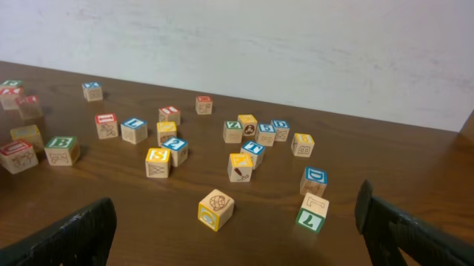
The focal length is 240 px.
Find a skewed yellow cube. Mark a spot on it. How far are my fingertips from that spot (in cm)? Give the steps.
Where the fingertips would meet: at (234, 219), depth ≈ 9.5 cm
Skewed yellow cube: at (216, 204), depth ≈ 27.1 cm
Forward = object depth - fingertip depth = 27.1 - 9.5 = 17.6 cm
Right of the fingertips ≈ -2.0 cm
Down from the fingertips ≈ 4.7 cm
Straight-line distance = √(forward² + right² + down²) = √(17.6² + (-2.0)² + 4.7²) = 18.3 cm
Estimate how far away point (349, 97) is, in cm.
60.1
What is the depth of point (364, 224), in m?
0.092
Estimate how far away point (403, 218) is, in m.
0.074
